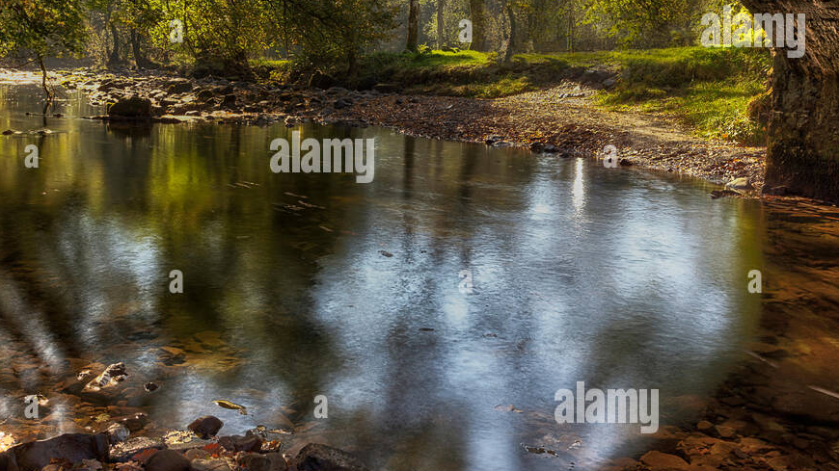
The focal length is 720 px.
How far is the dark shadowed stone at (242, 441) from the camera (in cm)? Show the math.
Opposite edges: (218, 439), (265, 439)
Actual size ≈ 27.6 cm
Size in pixels = 265 - 218 = 47 px
Distance from the camera = focal length * actual size / size in pixels = 720 * 27.6 / 47 = 422.8 cm
